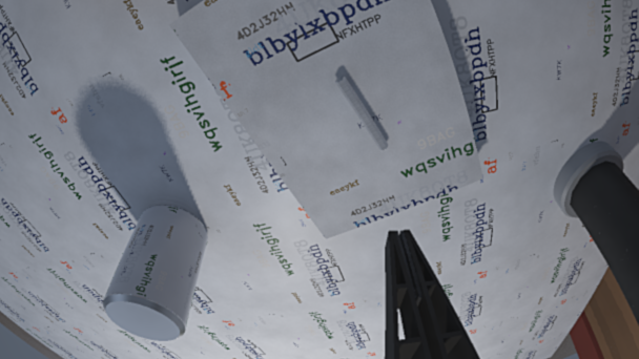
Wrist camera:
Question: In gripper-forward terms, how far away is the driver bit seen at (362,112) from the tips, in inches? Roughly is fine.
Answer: 4 in forward.

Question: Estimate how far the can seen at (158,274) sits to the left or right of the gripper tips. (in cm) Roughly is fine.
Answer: 15 cm to the left, roughly.

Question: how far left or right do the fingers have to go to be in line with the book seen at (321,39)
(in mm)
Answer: It comes to 24 mm to the left.

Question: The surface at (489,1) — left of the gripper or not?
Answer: No

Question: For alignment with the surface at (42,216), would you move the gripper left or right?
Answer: Left, judging by the image.

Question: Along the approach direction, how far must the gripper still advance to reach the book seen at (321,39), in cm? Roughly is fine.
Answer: It's 12 cm.

